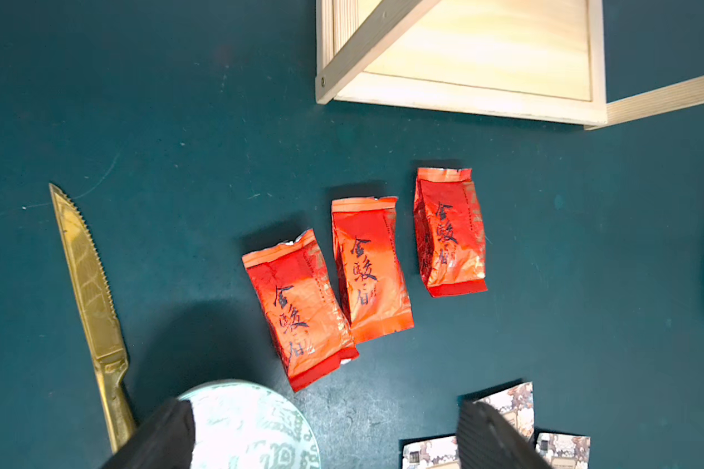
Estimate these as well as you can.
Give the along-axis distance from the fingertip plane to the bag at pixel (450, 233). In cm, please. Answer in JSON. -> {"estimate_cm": 20.3}
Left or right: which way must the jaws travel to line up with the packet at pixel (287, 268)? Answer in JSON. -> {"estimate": "left"}
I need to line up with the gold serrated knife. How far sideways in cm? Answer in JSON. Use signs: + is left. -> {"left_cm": 15.6}
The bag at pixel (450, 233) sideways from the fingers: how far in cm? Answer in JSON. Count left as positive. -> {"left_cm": -10.1}
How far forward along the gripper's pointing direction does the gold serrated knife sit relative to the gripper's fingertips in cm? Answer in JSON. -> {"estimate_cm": 13.8}
